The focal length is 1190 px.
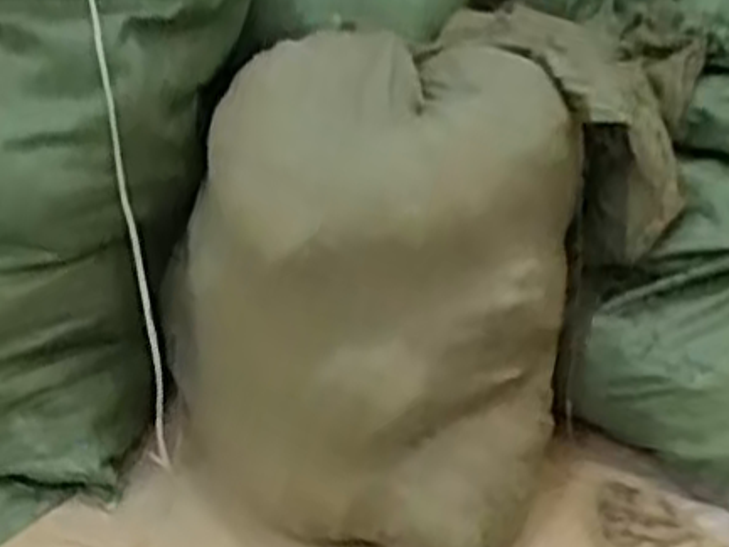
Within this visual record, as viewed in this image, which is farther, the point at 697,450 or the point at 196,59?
the point at 196,59

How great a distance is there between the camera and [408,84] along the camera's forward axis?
125.4cm

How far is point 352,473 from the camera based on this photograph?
45.31 inches

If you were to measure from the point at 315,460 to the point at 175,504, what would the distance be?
24.2 cm

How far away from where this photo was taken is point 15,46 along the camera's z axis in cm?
122.3

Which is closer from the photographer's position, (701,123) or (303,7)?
(701,123)

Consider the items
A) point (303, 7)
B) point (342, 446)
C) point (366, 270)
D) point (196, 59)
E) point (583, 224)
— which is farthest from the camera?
point (303, 7)

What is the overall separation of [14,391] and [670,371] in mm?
710

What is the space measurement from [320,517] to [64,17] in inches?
22.47

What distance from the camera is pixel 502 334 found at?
1.153 metres

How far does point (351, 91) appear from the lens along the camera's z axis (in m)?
1.212

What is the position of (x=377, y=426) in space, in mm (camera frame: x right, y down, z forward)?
(12, 144, 1125)

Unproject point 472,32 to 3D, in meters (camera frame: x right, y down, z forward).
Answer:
(0.130, -0.290, 1.439)

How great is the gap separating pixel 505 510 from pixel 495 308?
0.204m

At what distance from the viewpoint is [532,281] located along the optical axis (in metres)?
1.188

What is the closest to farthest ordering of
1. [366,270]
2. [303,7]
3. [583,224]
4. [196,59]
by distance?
[366,270] < [583,224] < [196,59] < [303,7]

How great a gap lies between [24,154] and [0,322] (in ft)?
0.604

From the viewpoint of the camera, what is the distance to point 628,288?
124.0 centimetres

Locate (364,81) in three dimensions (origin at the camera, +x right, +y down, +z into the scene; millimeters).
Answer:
(0, -194, 1203)

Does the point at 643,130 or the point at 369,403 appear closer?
the point at 369,403

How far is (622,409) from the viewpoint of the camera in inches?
49.77

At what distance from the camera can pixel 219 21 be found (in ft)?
4.525

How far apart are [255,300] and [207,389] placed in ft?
0.541
